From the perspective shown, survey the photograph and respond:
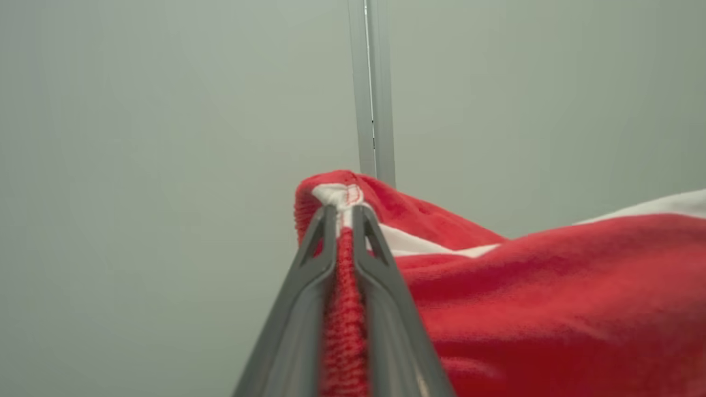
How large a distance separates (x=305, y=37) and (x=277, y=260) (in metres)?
0.359

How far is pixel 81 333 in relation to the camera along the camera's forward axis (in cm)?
47.5

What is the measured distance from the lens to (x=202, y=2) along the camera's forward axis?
441 mm

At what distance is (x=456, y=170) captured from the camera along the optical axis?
0.648 meters

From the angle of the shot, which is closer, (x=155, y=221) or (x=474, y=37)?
(x=155, y=221)

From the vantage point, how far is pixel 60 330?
1.520 feet

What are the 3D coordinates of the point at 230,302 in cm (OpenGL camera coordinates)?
(-20.4, -17.5, -54.8)

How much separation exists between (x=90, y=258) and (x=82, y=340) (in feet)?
0.453

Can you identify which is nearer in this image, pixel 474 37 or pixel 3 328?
pixel 3 328

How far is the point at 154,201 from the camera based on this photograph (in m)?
0.470

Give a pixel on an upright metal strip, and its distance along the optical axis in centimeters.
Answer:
[373, 67], 55.4 centimeters

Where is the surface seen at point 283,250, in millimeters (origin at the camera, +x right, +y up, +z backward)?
(-116, -89, -560)

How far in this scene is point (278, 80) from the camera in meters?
0.498

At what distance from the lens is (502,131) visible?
0.654 m

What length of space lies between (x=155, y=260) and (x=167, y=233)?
0.048m

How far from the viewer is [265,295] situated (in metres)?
0.566

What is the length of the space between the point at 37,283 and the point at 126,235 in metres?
0.143

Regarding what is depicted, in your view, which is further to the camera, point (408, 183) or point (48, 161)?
point (408, 183)
